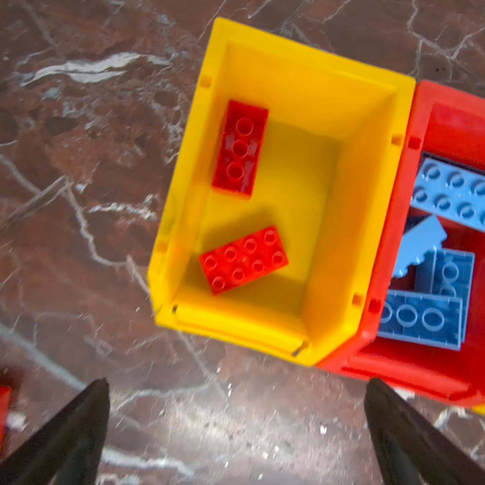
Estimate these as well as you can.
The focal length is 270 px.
Given the studs-up brick seen at (x=454, y=192), is the plant-side yellow bin seen at (x=338, y=103) left or right of it in the image? Answer: left
Should the red lego seen at (x=252, y=256) be moved right in order to line up with the stationary gripper? Return a boolean. Answer: False
Moving the plant-side yellow bin seen at (x=338, y=103) toward the studs-up brick seen at (x=454, y=192): up or down, as seen in the picture? Answer: down
which way does the red lego seen at (x=252, y=256) move in the image to get to the plant-side yellow bin seen at (x=338, y=103), up or down? Answer: up
Would a 20 cm advance of the gripper push its fingertips past the spot where they're even with the plant-side yellow bin seen at (x=338, y=103)? Return a boolean. Answer: True
